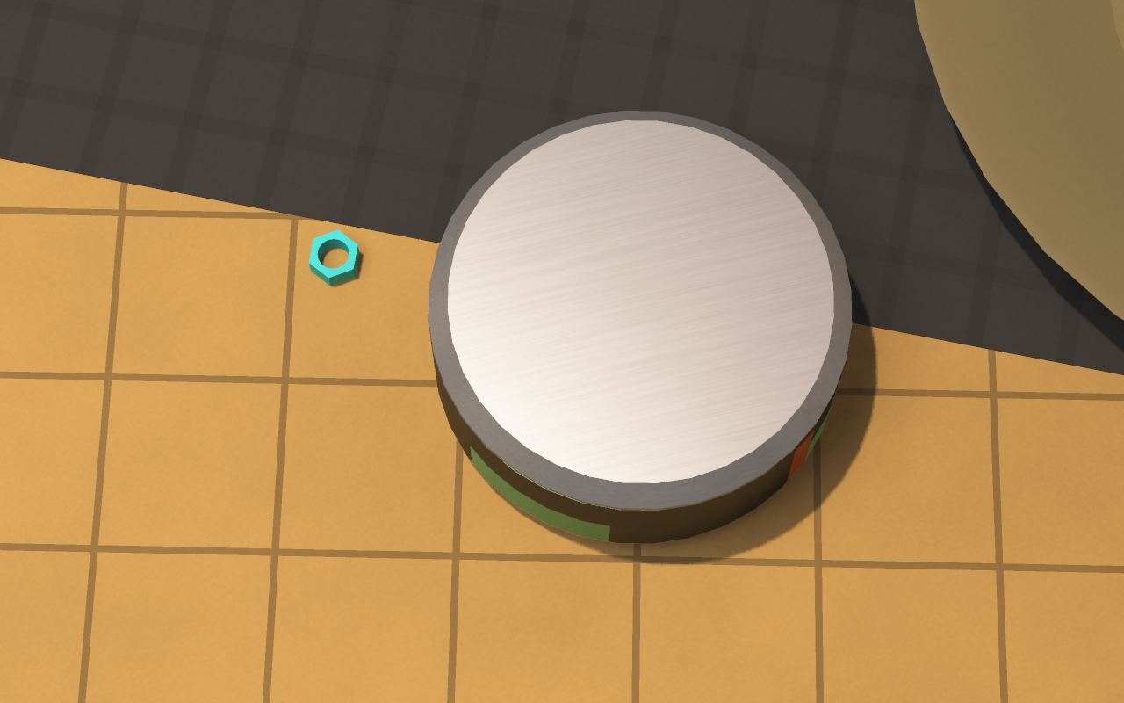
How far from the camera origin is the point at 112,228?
1.829 ft

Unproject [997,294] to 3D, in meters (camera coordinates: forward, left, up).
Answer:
(0.553, -0.093, 0.012)

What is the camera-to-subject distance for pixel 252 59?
57.0cm

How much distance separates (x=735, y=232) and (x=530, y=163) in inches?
1.72

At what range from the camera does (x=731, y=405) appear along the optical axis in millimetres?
508

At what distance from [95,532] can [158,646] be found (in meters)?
0.028

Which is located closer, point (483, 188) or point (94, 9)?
point (483, 188)

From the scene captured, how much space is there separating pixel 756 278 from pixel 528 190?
0.162ft

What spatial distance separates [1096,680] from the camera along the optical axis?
0.526m

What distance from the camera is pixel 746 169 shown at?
1.719ft

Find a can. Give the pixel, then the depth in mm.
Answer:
[638, 326], 513 mm

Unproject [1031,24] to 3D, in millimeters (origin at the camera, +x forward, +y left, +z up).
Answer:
(561, -102, 71)

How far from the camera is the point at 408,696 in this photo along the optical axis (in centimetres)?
52.4

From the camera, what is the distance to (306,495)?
538 mm

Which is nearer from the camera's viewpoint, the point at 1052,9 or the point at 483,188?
the point at 483,188

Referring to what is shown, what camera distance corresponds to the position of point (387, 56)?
0.571 meters

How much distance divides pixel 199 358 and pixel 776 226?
0.126 meters
